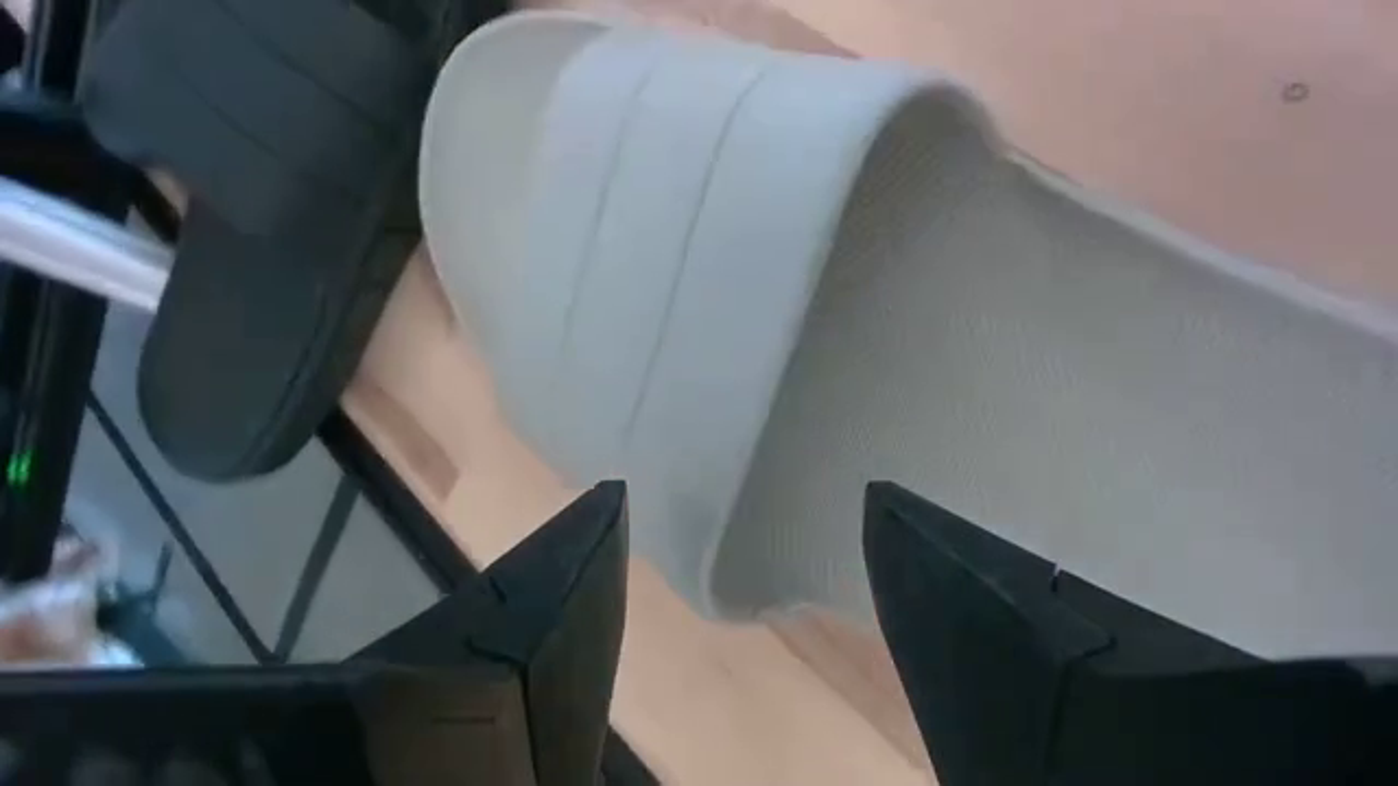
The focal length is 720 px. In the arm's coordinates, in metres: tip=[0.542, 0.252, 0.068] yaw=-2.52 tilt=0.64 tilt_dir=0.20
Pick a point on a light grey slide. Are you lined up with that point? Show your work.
Light grey slide: at (1001, 352)
Going straight down, the gripper lands at: (894, 450)
Offset right in the picture ≈ 0.020 m
Offset up in the picture ≈ 0.021 m
Picture right, in the arm's axes = (cos(yaw), sin(yaw)) = (cos(-2.52), sin(-2.52)) = (-0.813, -0.582)
Picture up, in the arm's axes = (-sin(yaw), cos(yaw)) = (0.582, -0.813)
Move = offset right × picture right + offset up × picture up = 0.020 × (-0.813, -0.582) + 0.021 × (0.582, -0.813) = (-0.004, -0.029) m
Target = tip + move = (0.542, 0.252) + (-0.004, -0.029) = (0.538, 0.223) m
Distance to move = √((-0.004)² + (-0.029)²) = 0.029 m
Lined up (within 0.02 m)? 0.029 ≥ 0.02, so no
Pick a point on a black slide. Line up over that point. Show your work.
Black slide: at (250, 94)
Going straight down, the gripper lands at: (894, 450)
Offset right in the picture ≈ -0.182 m
Offset up in the picture ≈ 0.094 m
Picture right, in the arm's axes = (cos(yaw), sin(yaw)) = (cos(-2.52), sin(-2.52)) = (-0.813, -0.582)
Picture up, in the arm's axes = (-sin(yaw), cos(yaw)) = (0.582, -0.813)
Move = offset right × picture right + offset up × picture up = -0.182 × (-0.813, -0.582) + 0.094 × (0.582, -0.813) = (0.203, 0.030) m
Target = tip + move = (0.542, 0.252) + (0.203, 0.030) = (0.745, 0.282) m
Distance to move = √(0.203² + 0.030²) = 0.205 m
Lined up before moving (within 0.02 m)? 0.205 ≥ 0.02, so no
